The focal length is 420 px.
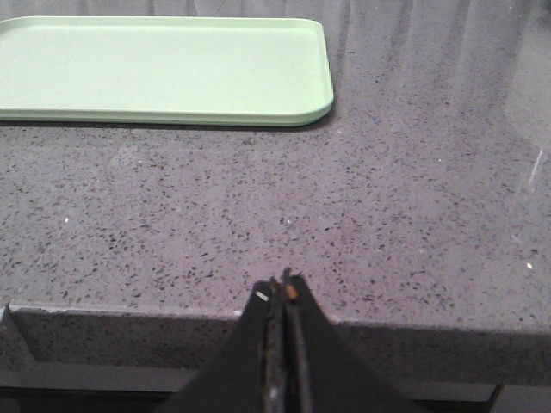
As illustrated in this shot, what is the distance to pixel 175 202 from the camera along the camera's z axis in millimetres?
233

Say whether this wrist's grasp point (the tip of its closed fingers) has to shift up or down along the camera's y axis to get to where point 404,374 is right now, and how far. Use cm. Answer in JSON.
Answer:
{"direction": "down", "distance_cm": 4.3}

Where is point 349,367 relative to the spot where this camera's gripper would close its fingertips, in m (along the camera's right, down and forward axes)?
(0.010, -0.003, -0.044)

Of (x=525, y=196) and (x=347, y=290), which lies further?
(x=525, y=196)

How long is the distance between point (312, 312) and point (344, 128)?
22.9 cm

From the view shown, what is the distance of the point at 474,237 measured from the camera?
209mm

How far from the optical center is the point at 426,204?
23.1cm

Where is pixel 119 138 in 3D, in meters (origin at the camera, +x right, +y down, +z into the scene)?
(-0.106, -0.040, 0.295)

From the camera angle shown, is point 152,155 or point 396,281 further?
point 152,155

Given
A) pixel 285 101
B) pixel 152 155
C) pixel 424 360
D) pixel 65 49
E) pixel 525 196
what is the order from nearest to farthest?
pixel 424 360 < pixel 525 196 < pixel 152 155 < pixel 285 101 < pixel 65 49

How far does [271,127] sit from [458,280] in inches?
6.69

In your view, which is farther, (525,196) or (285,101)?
(285,101)

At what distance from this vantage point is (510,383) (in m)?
0.177

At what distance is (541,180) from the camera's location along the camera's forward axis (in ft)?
0.815

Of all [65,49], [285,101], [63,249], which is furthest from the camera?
[65,49]

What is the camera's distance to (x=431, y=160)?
0.877 feet

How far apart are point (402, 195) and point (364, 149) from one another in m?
0.055

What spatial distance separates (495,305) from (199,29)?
1.475ft

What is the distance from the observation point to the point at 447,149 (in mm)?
278

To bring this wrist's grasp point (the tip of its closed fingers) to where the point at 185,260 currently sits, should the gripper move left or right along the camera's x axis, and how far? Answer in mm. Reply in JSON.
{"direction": "left", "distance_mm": 43}

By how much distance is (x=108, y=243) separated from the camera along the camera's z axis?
20.6cm

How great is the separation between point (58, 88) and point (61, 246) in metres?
0.207

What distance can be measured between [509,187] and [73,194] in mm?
246

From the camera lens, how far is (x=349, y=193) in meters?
0.239

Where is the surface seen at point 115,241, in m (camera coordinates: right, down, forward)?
(-0.076, 0.022, 0.208)

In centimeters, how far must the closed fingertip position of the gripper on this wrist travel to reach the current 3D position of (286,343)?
1.9

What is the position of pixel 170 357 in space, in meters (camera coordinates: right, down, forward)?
(-0.044, 0.069, 0.182)
